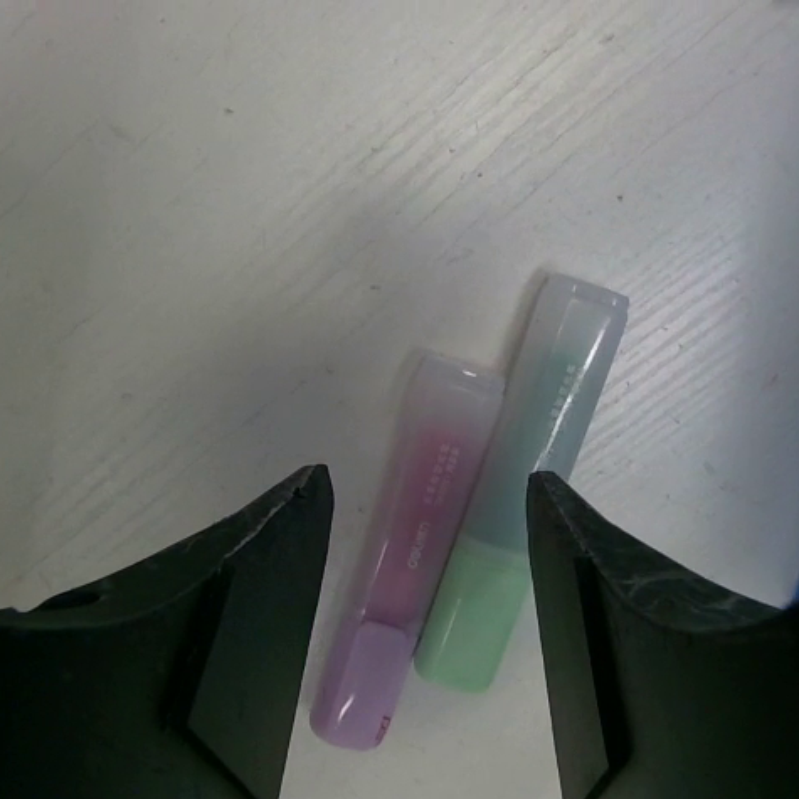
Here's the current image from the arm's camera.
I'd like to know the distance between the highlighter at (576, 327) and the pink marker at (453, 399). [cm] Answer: Approx. 3.7 cm
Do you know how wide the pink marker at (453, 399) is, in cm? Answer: Approx. 2.0 cm
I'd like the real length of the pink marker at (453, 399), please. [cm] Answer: Approx. 11.3 cm
